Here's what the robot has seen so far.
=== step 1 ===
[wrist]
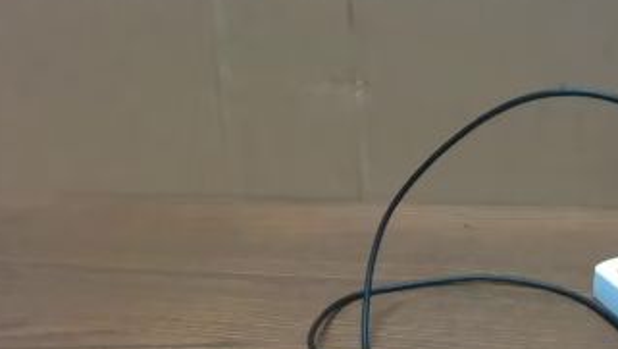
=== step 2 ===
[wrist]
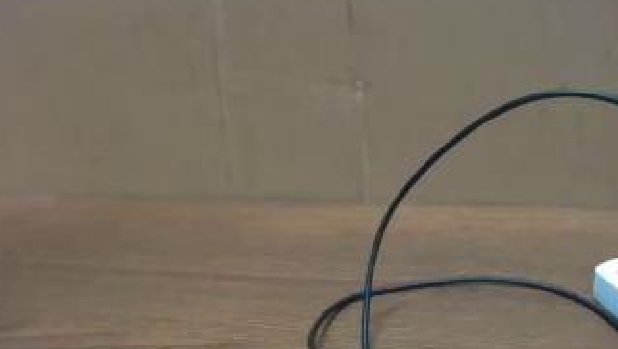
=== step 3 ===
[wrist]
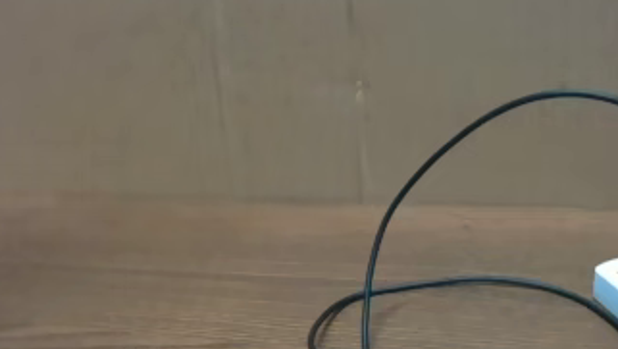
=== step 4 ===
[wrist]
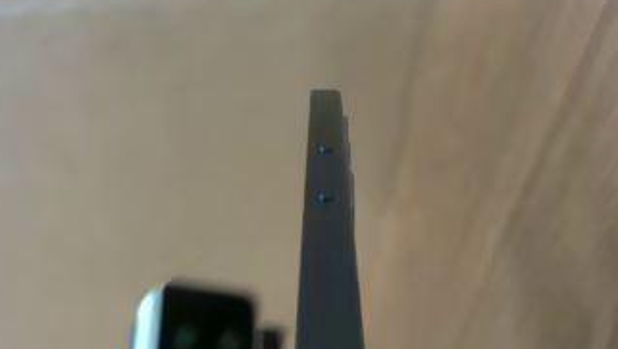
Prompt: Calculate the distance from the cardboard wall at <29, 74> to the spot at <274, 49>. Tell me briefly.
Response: They're about 16.9 centimetres apart.

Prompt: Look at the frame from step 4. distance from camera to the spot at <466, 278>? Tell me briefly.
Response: About 50.1 centimetres.

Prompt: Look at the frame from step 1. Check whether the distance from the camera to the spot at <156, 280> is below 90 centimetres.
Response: yes

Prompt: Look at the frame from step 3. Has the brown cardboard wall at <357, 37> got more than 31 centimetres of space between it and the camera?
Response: yes

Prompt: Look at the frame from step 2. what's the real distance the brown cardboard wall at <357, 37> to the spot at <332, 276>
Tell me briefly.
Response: Roughly 23.5 centimetres in a straight line.

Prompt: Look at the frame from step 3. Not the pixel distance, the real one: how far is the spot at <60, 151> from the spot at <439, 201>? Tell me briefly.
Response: Estimated: 44.8 centimetres.

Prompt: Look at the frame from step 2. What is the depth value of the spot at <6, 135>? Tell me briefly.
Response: It's roughly 77.8 centimetres from the lens.

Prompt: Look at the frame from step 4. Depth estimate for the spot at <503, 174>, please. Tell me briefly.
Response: The depth is 43.0 centimetres.

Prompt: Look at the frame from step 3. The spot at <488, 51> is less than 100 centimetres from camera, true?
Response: yes

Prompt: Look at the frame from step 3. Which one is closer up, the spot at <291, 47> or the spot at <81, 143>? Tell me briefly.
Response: I'd say the spot at <291, 47>.

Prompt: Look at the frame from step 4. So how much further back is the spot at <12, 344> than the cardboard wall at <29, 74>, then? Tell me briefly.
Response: Depth difference is 17.6 centimetres.

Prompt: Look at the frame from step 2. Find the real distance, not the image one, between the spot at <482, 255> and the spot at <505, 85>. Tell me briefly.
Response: About 16.4 centimetres.

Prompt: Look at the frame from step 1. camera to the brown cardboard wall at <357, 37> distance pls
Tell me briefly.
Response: 60.7 centimetres from the camera.

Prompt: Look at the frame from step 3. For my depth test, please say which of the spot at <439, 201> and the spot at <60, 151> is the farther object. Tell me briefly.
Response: The spot at <60, 151>, it's more distant.

